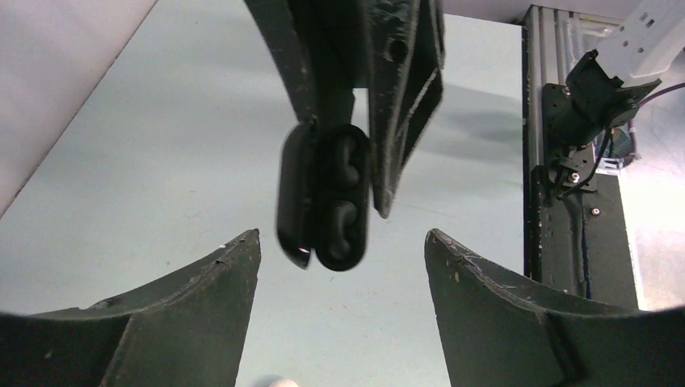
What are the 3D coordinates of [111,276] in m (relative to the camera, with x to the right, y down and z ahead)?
(-0.298, 0.106, 0.438)

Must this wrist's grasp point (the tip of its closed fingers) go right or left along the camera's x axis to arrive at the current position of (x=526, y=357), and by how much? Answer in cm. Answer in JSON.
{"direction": "right", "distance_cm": 3.7}

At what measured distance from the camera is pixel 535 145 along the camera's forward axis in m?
0.534

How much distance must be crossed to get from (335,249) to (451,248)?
51 mm

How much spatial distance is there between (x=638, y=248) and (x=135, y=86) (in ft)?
2.627

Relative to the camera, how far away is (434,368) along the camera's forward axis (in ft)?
1.308

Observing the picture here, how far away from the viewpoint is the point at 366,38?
0.138 metres

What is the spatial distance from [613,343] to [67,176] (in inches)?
25.04

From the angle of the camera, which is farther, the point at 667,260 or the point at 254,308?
the point at 667,260

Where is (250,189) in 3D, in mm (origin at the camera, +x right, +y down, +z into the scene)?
(-135, -7, 497)

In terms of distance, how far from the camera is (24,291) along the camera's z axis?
1.408 ft

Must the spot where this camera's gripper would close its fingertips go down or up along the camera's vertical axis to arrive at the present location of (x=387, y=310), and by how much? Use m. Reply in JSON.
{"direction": "down", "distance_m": 0.124}

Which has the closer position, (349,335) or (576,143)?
(349,335)

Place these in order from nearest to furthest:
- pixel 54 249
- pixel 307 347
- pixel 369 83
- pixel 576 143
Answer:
pixel 369 83 → pixel 307 347 → pixel 54 249 → pixel 576 143

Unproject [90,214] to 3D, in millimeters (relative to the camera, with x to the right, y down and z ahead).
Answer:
(-352, 29, 476)

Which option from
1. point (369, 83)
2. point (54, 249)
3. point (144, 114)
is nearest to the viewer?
point (369, 83)

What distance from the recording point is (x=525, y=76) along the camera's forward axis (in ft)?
1.996

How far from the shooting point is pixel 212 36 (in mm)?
635

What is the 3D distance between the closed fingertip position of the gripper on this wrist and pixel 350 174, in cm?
2.9

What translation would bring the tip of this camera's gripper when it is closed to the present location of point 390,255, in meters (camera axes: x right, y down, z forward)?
(0.061, 0.063, 0.308)

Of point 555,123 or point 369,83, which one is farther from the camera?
point 555,123

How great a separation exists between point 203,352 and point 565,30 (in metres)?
0.809

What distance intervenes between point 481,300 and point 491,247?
0.413m

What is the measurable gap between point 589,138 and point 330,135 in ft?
1.617

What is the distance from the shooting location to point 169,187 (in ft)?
1.629

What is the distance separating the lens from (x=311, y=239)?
0.148 meters

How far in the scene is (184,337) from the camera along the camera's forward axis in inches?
3.15
